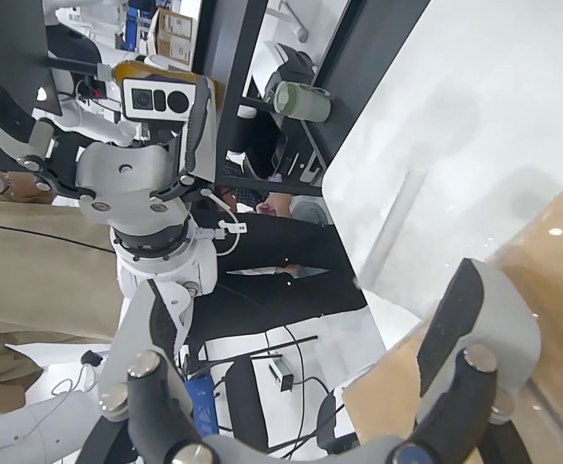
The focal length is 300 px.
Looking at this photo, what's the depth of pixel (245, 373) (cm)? I'd say 131.3 cm.
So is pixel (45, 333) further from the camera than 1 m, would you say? no
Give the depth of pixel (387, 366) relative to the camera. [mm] It's about 151 mm away.
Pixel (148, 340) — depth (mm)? About 90 mm from the camera.
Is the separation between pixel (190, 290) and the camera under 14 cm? no
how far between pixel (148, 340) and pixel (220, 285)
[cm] I get 62.5 cm.
